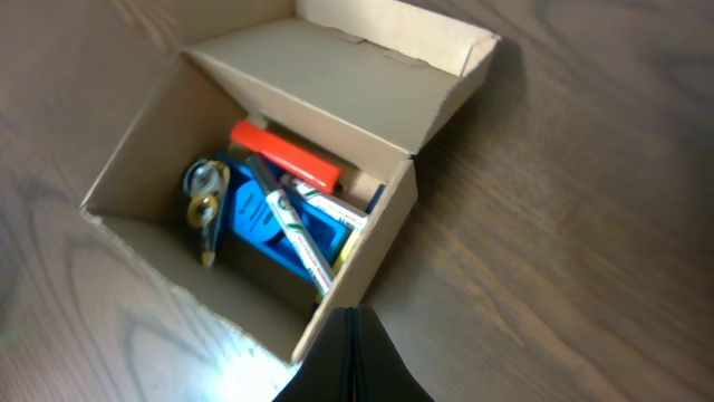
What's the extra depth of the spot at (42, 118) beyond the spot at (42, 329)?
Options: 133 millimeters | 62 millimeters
62 millimeters

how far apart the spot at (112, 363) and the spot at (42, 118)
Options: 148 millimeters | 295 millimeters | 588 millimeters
295 millimeters

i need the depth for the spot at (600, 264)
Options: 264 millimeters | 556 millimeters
264 millimeters

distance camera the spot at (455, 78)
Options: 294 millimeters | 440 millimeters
294 millimeters

